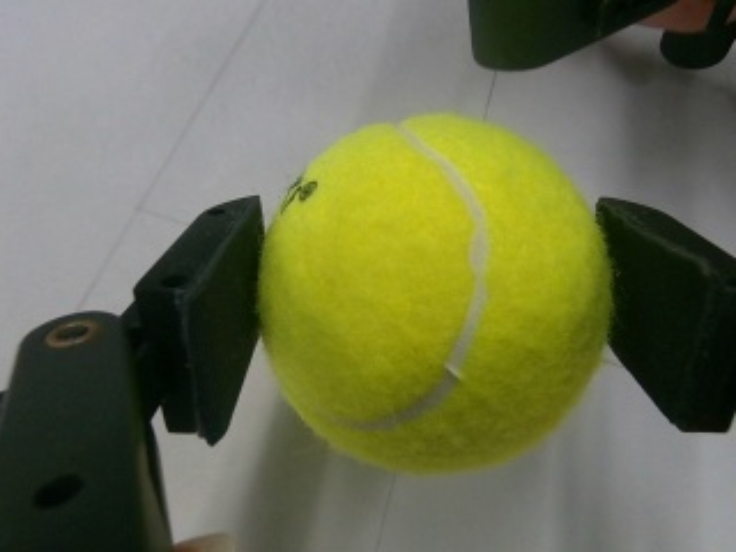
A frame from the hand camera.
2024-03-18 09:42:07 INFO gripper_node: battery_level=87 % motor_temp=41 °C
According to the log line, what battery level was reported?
The reported battery level was 87 %.
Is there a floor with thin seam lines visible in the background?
Yes, a pale floor with thin seam lines is visible in the background.
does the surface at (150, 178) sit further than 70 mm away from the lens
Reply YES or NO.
YES
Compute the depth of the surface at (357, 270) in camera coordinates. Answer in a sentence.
Seen from the camera, the surface at (357, 270) lies at a depth of 80 mm.
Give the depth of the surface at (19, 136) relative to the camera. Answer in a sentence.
Seen from the camera, the surface at (19, 136) lies at a depth of 156 mm.
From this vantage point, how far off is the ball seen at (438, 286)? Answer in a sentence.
The image puts the ball seen at (438, 286) at a depth of 77 mm.
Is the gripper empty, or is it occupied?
The gripper is occupied, with an object positioned between its jaws.
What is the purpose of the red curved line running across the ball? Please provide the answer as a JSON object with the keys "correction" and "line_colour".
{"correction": "The curved line on the ball is not red; it is a whitish seam.", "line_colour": "white"}
